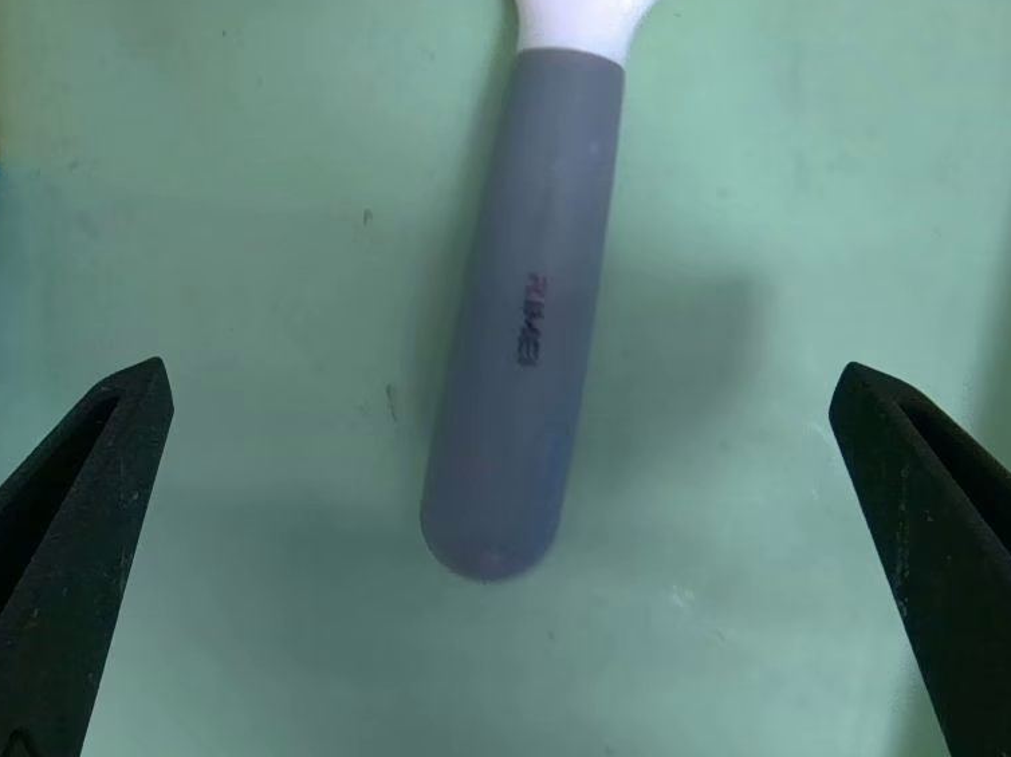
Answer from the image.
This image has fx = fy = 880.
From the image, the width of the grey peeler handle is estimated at 0.022 m.
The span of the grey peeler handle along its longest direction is 0.089 m.
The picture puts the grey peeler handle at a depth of 0.142 m.
